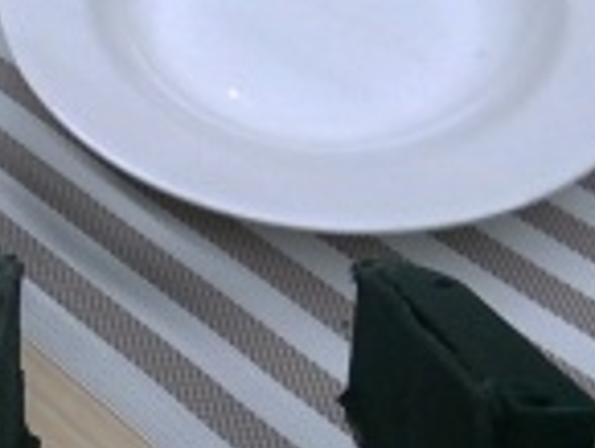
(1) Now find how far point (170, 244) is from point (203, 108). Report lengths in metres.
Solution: Looks like 0.046 metres.
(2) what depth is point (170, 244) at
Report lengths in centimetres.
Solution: The depth is 26.8 centimetres.
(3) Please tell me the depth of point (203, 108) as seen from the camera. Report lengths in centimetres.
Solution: Its depth is about 28.4 centimetres.
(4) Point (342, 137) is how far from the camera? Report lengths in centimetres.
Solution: It's 28.6 centimetres away.
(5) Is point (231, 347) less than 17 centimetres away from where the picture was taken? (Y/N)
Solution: N.
